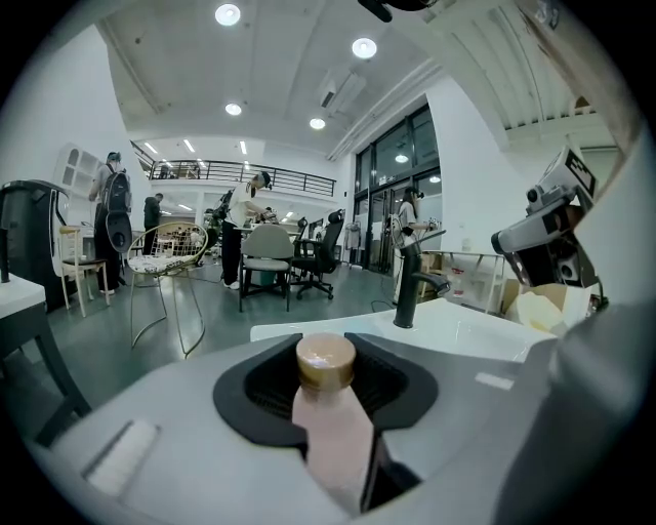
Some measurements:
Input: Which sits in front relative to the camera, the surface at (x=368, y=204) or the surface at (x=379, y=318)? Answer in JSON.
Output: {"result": "surface at (x=379, y=318)"}
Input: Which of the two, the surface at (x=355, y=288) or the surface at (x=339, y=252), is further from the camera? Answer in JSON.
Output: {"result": "surface at (x=339, y=252)"}
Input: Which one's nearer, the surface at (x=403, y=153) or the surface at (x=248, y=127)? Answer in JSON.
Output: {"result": "surface at (x=403, y=153)"}
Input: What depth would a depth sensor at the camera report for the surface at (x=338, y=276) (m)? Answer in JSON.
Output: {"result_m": 3.44}
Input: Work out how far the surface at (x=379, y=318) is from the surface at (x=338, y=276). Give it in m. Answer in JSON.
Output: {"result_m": 3.11}
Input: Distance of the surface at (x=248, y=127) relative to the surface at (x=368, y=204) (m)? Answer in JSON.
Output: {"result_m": 5.32}
